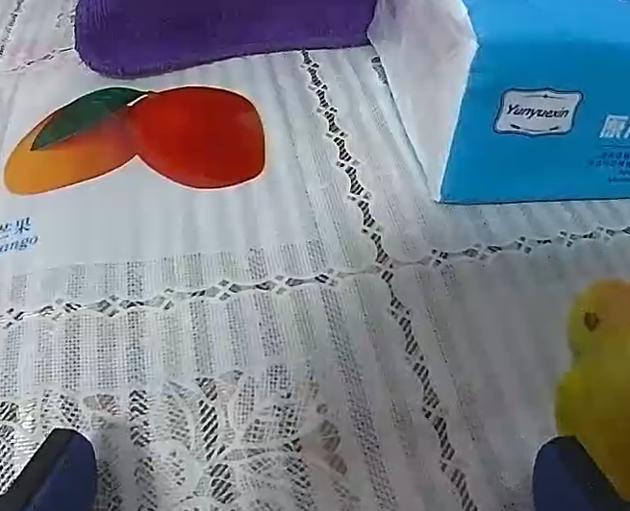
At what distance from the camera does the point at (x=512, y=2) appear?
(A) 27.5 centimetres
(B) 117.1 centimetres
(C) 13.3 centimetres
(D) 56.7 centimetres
C
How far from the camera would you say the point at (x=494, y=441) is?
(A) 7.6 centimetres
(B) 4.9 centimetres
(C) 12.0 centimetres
C
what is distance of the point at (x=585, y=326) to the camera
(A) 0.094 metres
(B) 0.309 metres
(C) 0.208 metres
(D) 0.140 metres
D
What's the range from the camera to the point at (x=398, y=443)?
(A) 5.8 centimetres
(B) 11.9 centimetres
B
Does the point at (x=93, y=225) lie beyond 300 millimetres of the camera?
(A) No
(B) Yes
A
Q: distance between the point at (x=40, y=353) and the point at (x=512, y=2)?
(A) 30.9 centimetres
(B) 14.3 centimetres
B
